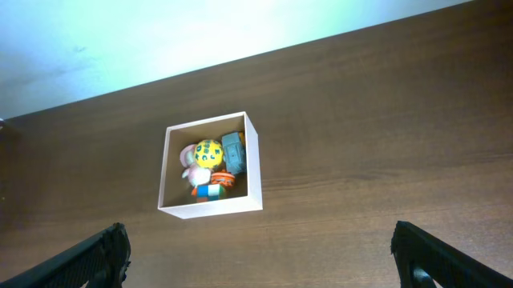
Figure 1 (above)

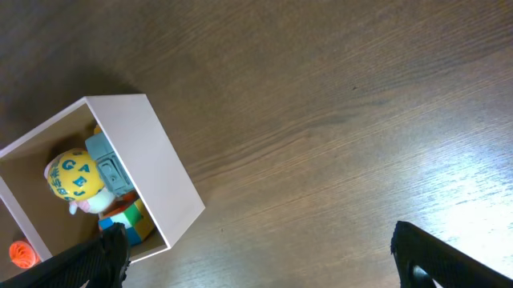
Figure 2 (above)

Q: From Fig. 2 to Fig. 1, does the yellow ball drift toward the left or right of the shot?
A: right
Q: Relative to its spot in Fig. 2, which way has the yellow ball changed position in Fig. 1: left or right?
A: right
